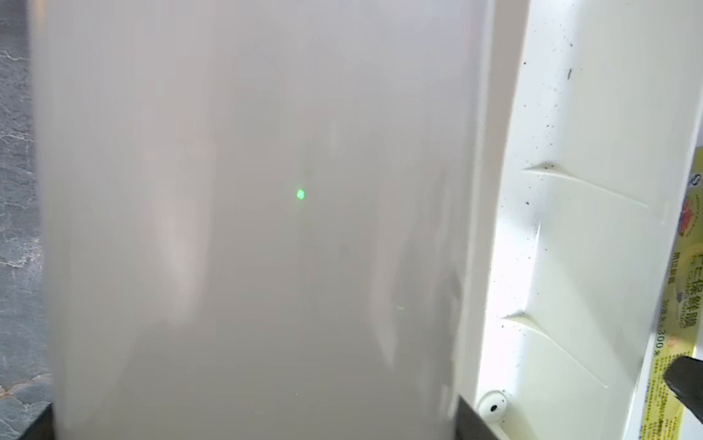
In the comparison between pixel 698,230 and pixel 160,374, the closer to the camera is pixel 160,374.
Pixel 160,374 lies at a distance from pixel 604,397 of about 237 millimetres.
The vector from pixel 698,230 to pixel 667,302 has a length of 39 millimetres.
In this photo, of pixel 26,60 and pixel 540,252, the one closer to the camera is pixel 26,60.
